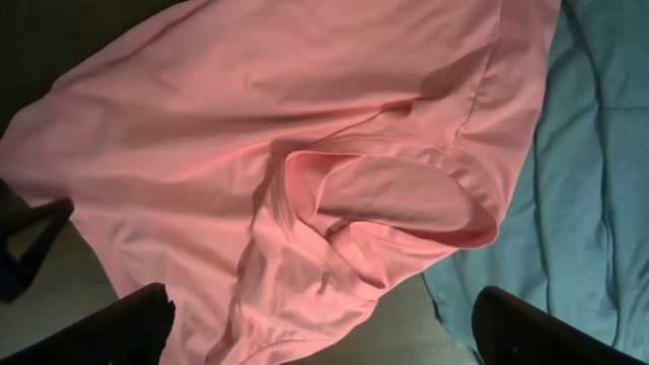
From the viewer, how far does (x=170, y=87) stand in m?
0.33

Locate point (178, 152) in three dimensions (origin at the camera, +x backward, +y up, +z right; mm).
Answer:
(-335, 30, -146)

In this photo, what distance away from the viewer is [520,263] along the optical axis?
31.1cm

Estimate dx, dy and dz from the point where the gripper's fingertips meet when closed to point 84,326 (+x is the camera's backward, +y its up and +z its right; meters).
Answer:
(0.029, 0.005, -0.048)

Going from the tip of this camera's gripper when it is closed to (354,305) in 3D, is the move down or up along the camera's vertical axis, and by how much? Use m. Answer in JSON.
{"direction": "down", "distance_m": 0.091}

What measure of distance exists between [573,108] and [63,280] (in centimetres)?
52.7

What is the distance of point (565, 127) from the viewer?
291 mm

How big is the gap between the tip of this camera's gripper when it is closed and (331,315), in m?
0.27

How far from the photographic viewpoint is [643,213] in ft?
0.96

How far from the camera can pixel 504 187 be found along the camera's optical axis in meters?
0.31

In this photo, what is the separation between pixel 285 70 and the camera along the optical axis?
0.33 m

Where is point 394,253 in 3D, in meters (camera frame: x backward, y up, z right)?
(-0.328, -0.072, 0.073)

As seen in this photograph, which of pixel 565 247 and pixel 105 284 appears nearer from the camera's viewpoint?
pixel 565 247

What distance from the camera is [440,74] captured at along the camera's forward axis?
1.019 ft

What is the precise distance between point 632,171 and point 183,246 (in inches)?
16.88

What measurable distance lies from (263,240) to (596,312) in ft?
1.09

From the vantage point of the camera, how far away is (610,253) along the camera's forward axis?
0.994 ft

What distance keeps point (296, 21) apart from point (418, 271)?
0.28 meters

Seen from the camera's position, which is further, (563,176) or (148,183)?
(148,183)

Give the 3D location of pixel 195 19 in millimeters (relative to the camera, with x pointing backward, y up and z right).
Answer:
(-326, 162, -126)

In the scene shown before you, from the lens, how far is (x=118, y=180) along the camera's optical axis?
33.7 cm

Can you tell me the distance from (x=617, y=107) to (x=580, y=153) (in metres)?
0.04

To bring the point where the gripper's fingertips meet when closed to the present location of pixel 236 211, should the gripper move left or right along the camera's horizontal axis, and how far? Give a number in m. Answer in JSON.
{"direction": "left", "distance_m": 0.087}

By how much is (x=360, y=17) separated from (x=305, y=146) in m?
0.14
